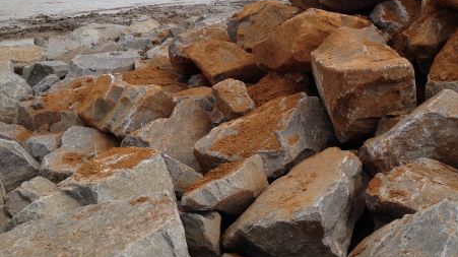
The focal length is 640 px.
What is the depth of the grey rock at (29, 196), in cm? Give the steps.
Endpoints: (5, 209), (52, 181)
True size ≈ 36.2 cm
Size in pixels = √((52 - 5)² + (209 - 181)²) = 55 px
Distance = focal length · true size / size in pixels = 640 · 36.2 / 55 = 421.2 cm
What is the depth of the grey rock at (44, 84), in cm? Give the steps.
Endpoints: (33, 94), (57, 75)
True size ≈ 36.6 cm
Size in pixels = √((57 - 33)² + (94 - 75)²) = 31 px
Distance = focal length · true size / size in pixels = 640 · 36.6 / 31 = 755.6 cm
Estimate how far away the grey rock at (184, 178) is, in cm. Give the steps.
Endpoints: (162, 154), (190, 187)
True size ≈ 29.1 cm
Size in pixels = √((190 - 162)² + (187 - 154)²) = 43 px
Distance = focal length · true size / size in pixels = 640 · 29.1 / 43 = 433.1 cm
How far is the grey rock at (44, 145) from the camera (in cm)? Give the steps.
Endpoints: (24, 146), (60, 146)
True size ≈ 30.6 cm
Size in pixels = 60 - 24 = 36 px
Distance = focal length · true size / size in pixels = 640 · 30.6 / 36 = 544.0 cm
